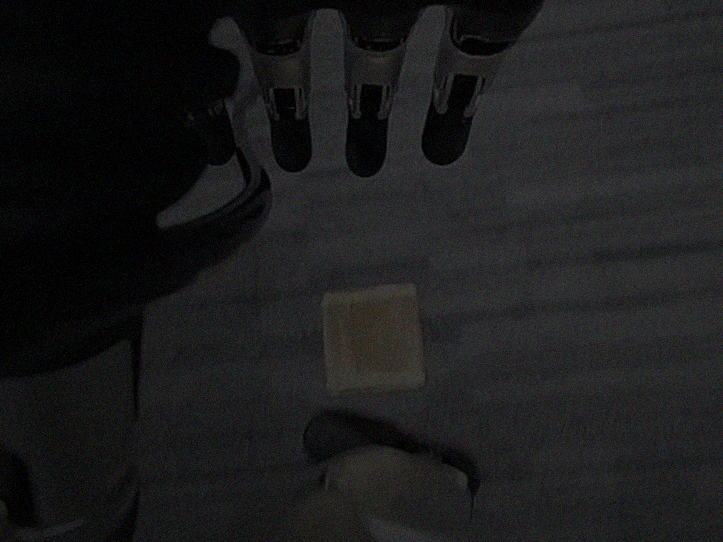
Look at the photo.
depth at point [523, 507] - 58.4 cm
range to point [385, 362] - 61.4 cm
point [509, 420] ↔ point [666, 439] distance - 16.5 cm
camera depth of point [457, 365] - 61.3 cm
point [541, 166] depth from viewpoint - 65.1 cm
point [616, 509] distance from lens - 58.3 cm
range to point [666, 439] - 59.2 cm
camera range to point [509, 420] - 60.2 cm
